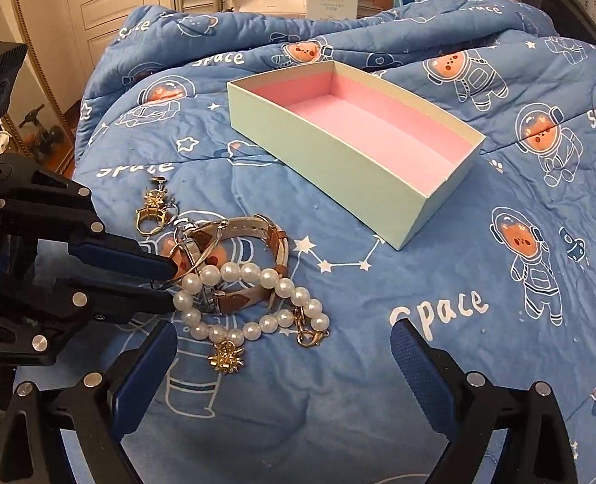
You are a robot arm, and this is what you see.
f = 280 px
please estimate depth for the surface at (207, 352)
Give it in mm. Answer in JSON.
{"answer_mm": 125}

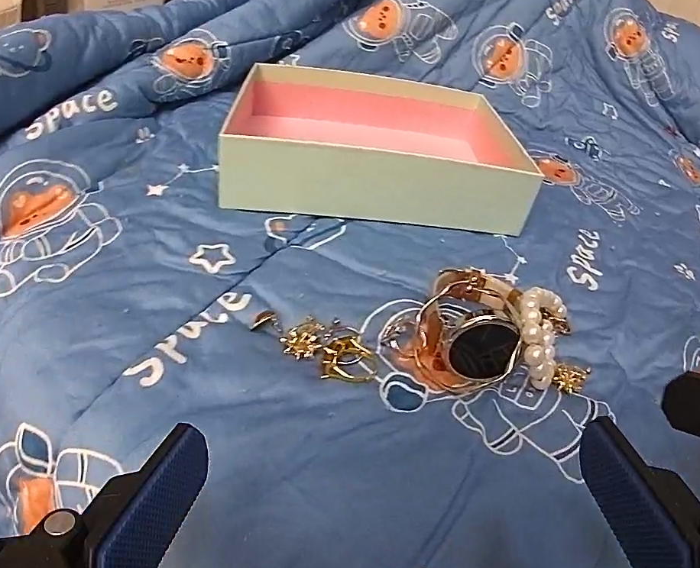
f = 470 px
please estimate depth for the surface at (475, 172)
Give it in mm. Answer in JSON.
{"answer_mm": 267}

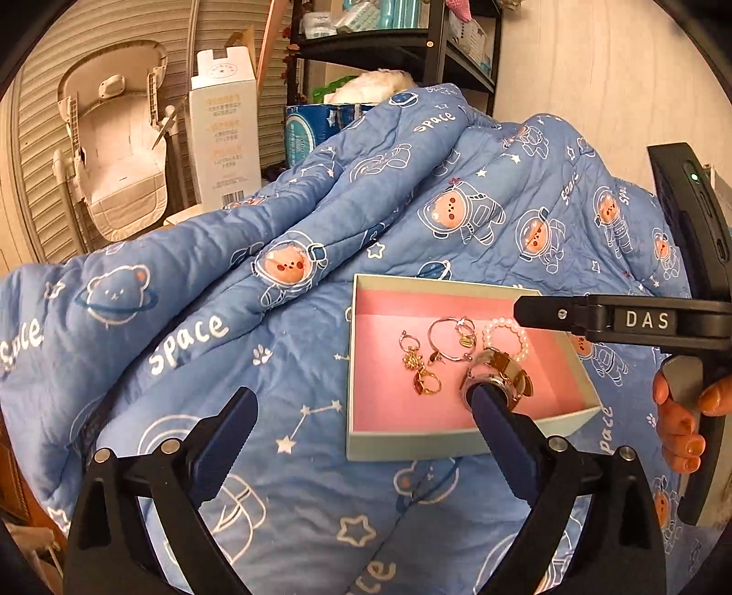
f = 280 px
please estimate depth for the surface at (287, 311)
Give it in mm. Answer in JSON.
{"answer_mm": 261}

